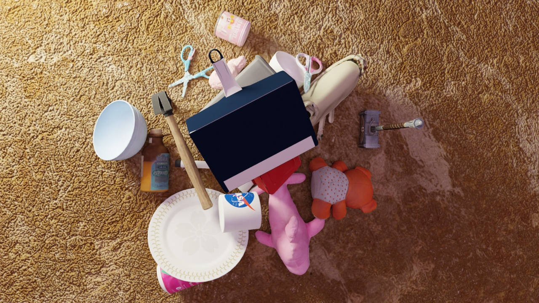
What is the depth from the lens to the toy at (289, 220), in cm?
96.8
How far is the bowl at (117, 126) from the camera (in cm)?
94.9
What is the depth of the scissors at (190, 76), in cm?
100.3
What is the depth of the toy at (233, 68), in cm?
96.8
